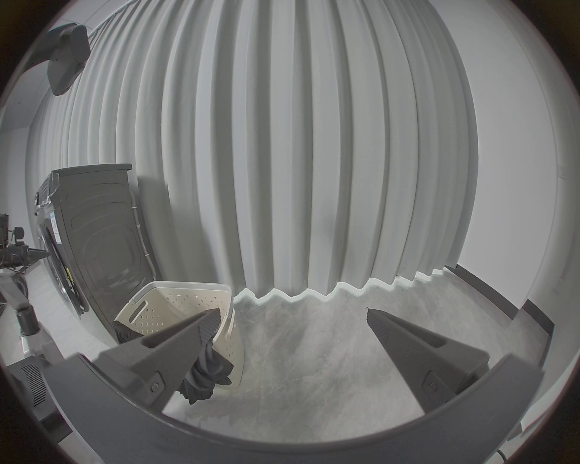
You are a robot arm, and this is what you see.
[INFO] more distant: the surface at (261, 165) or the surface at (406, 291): the surface at (406, 291)
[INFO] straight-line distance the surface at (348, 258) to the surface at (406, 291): 50.5 cm
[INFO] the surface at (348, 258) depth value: 91.5 cm
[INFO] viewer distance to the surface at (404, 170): 71.7 cm
